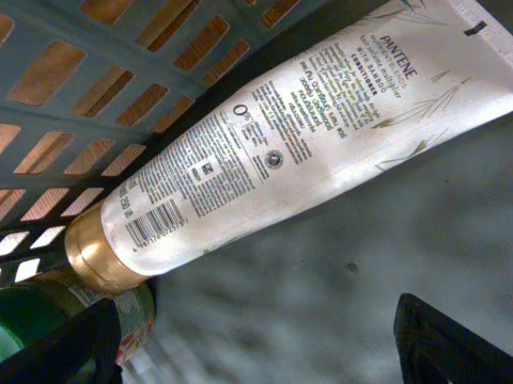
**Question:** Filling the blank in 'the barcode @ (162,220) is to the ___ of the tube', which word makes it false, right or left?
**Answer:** Right

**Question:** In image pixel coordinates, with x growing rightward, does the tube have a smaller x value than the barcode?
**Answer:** No

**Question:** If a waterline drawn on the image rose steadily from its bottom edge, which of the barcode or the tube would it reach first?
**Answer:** The barcode

